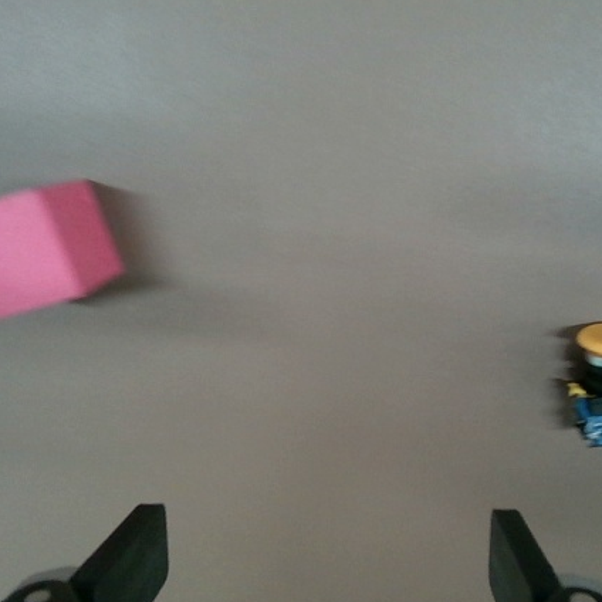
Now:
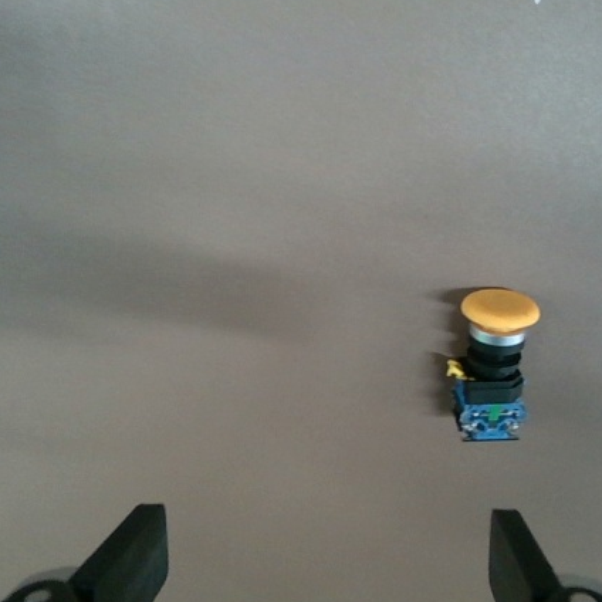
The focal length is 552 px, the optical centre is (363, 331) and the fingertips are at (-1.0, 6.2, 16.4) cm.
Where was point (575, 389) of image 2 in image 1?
out of view
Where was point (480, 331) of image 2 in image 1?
[595, 357]
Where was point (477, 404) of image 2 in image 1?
[598, 416]
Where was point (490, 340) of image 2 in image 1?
out of view
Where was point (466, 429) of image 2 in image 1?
[590, 437]
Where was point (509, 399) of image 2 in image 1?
out of view
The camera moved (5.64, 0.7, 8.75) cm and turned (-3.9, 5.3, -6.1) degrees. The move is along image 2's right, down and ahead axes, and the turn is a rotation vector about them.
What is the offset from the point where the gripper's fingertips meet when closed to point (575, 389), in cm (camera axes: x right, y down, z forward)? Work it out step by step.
In image 1: out of view, so can't triangulate
Depth by eye ~ 32.4 cm
Right of the camera = (x - centre x) * depth / focal length = (575 - 363) * 32.4 / 552 = 12.4 cm
Down from the camera = (y - centre y) * depth / focal length = (389 - 331) * 32.4 / 552 = 3.4 cm
Offset = (right, down, depth) - fingertips = (12.4, 3.4, 32.4) - (-1.0, 6.2, 16.4) = (13.4, -2.8, 16.0) cm
Would closing now pinch that exact spot? no
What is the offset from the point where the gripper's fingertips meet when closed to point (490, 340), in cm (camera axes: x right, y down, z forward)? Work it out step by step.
In image 1: out of view, so can't triangulate
Depth by eye ~ 27.4 cm
Right of the camera = (x - centre x) * depth / focal length = (490 - 363) * 27.4 / 552 = 6.3 cm
Down from the camera = (y - centre y) * depth / focal length = (340 - 331) * 27.4 / 552 = 0.4 cm
Offset = (right, down, depth) - fingertips = (6.3, 0.4, 27.4) - (-1.0, 6.2, 16.4) = (7.3, -5.8, 11.0) cm
Would closing now pinch that exact spot? no
